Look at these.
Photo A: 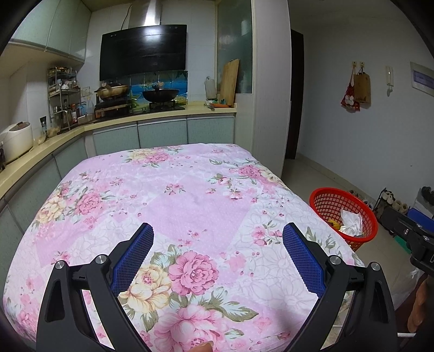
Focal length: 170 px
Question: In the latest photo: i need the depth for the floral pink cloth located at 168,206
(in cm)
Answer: I'd say 31.0 centimetres.

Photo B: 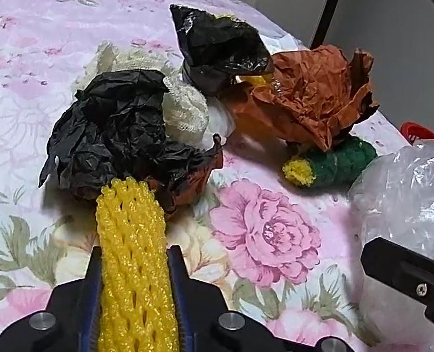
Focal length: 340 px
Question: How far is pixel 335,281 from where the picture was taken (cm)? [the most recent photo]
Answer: Depth: 16.1 centimetres.

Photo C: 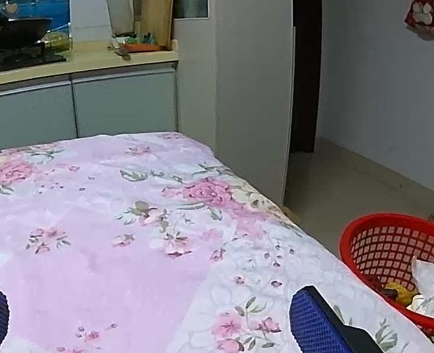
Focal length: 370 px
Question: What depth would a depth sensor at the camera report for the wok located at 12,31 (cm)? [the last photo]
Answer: Roughly 106.9 centimetres from the viewpoint.

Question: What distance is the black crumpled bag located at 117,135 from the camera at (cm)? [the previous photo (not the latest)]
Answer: Roughly 13.3 centimetres.

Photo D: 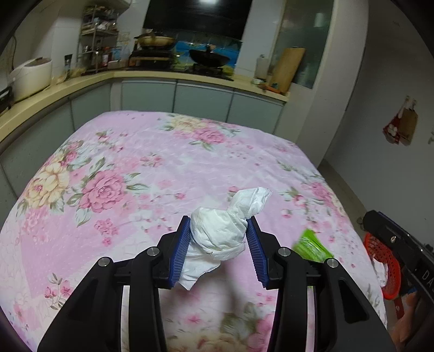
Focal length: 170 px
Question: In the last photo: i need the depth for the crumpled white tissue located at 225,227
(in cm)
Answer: Its depth is about 10.4 centimetres.

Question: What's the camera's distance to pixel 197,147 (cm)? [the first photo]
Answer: It's roughly 59.8 centimetres from the lens.

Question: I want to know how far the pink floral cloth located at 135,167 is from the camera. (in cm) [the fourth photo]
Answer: I'd estimate 25.4 centimetres.

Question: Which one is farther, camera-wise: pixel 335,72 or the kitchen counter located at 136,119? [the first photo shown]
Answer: Looks like pixel 335,72.

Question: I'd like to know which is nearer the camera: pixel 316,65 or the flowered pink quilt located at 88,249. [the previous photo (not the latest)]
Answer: I'd say the flowered pink quilt located at 88,249.

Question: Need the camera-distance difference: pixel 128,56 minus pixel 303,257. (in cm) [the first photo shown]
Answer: I'd say 97.5 centimetres.

